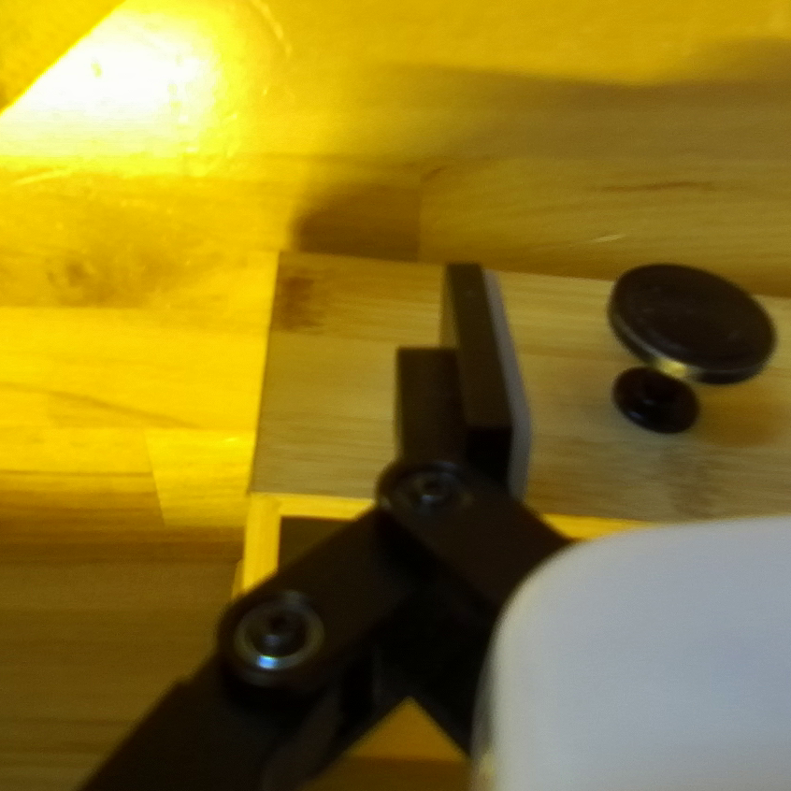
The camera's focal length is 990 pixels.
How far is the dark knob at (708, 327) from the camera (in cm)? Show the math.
Physical size ≈ 3.0 cm
Endpoints: (611, 295), (774, 349)
Size in pixels = sqrt((774 - 611)^2 + (349 - 295)^2) = 172 px
Depth = focal length * physical size / size in pixels = 990 * 3.0 / 172 = 17.3 cm
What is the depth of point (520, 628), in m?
0.073
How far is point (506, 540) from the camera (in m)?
0.095
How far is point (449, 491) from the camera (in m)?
0.102
